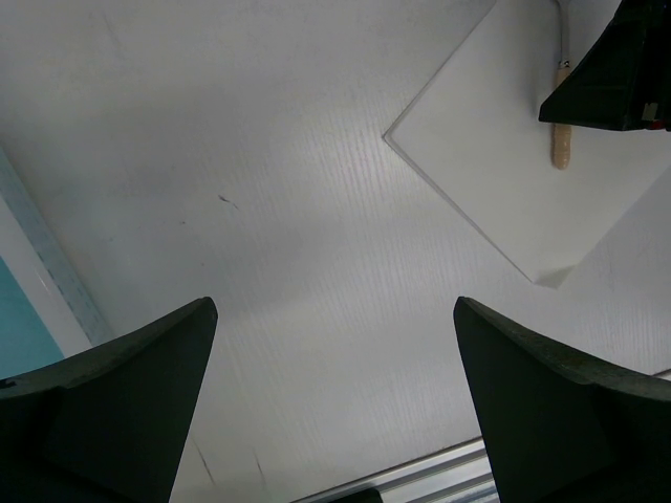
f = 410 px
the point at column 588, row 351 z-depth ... 372 mm
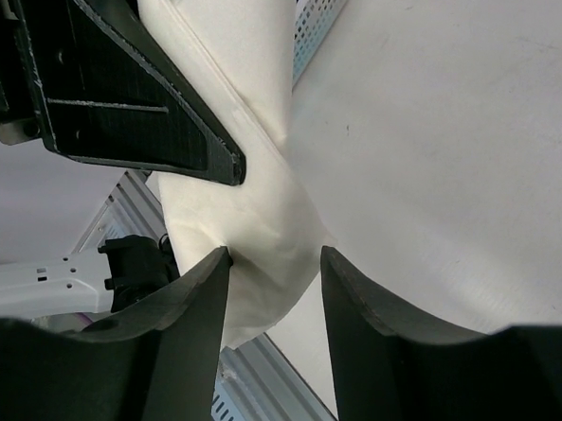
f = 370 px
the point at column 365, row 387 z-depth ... 78 mm
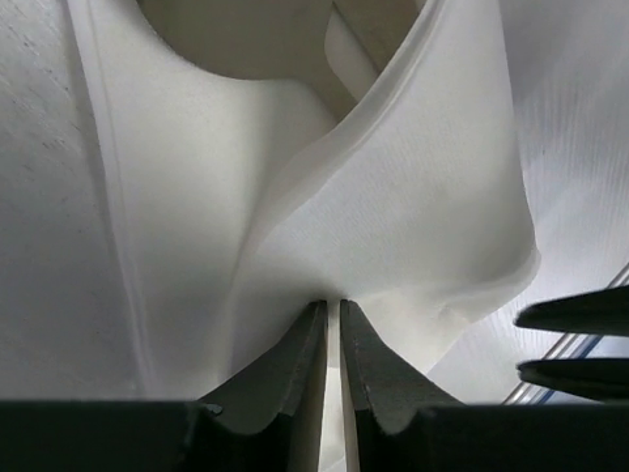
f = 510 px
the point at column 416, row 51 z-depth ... 121 mm
